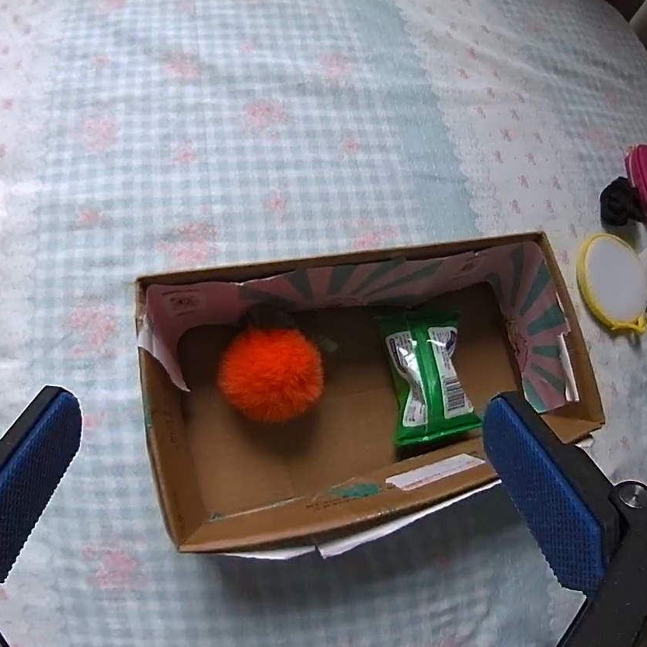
Using depth, how far is the green packet at (428, 376) from the fluffy orange pompom at (270, 376), in centimetres? Just the number. Answer: 13
How wide must the gripper open to fit around the fluffy orange pompom, in centimetres? Just the number. Answer: 7
What's the camera depth reading for the fluffy orange pompom, in centimetres? Just the number. Answer: 32
Depth estimate for the open cardboard box, please. (in centimetres) Just the number. Answer: 27
